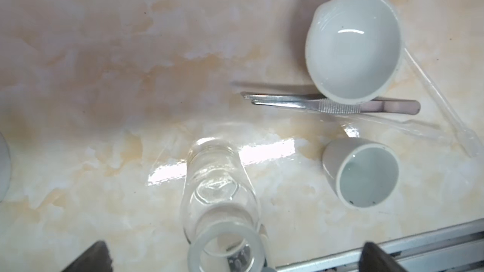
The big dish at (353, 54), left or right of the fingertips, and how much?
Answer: right: 8.4 centimetres
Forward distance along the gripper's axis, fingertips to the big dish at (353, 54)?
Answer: 10.7 centimetres
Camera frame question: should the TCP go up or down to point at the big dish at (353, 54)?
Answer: up
